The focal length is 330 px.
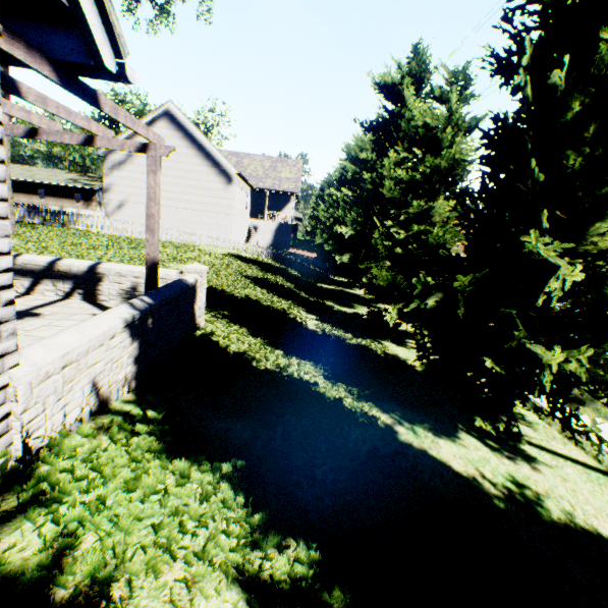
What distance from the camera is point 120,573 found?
1.97 meters

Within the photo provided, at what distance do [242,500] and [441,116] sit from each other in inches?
445

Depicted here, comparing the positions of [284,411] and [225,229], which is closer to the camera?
[284,411]

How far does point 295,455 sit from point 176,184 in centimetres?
2702

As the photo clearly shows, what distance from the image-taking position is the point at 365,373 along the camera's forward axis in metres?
7.84

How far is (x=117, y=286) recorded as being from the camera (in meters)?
7.08

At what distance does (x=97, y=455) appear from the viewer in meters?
2.72

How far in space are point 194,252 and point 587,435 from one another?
20181 mm

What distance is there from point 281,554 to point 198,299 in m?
5.43

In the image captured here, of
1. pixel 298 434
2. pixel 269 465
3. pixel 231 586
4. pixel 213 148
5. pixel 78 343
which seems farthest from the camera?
pixel 213 148

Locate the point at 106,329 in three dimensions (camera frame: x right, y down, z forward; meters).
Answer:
(-2.07, 0.26, 3.47)

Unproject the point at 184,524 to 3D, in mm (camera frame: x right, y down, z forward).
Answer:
(-843, 1563, 2354)

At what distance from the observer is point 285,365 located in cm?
708

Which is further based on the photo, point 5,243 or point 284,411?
point 284,411

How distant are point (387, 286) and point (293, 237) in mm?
43150

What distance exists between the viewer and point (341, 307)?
53.0ft

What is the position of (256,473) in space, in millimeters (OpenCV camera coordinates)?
(-501, 1773, 3469)

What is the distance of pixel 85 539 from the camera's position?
198 centimetres

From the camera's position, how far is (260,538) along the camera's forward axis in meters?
2.63

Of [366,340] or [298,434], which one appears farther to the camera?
[366,340]

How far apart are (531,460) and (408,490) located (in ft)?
10.6

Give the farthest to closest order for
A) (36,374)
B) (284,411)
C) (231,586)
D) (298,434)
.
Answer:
(284,411) → (298,434) → (36,374) → (231,586)

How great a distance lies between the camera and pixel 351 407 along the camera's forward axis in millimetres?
5826
